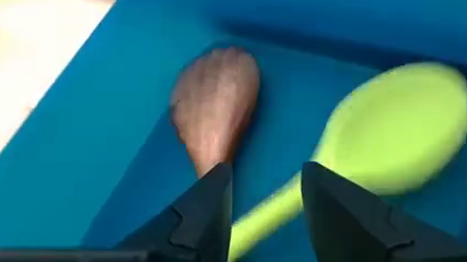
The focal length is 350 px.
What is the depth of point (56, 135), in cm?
17.5
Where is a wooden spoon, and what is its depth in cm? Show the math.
Location: (216, 90)
Edges: (173, 92), (246, 125)
Apparent span = sqrt((246 - 173)^2 + (125 - 92)^2) = 80 px
Physical span ≈ 4.8 cm
Distance from the camera = focal length * physical span / apparent span = 350 * 4.8 / 80 = 21.0 cm
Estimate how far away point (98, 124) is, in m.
0.191
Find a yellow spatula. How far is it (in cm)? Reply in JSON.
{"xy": [396, 130], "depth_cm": 15.6}
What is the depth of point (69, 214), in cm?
18.7
